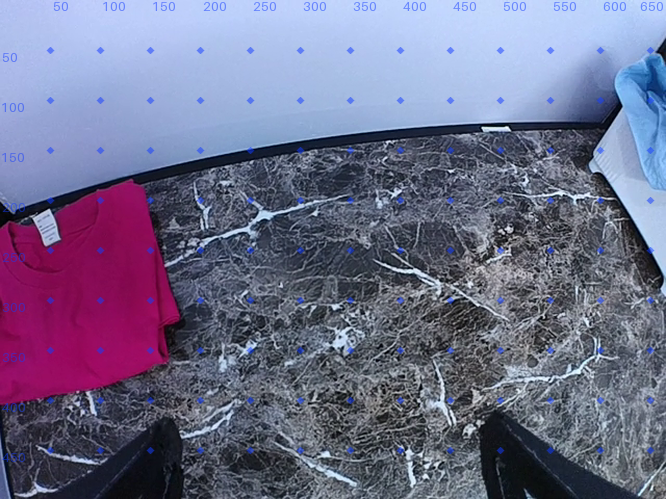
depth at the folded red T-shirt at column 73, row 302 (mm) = 296
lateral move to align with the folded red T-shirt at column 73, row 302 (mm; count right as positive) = -256
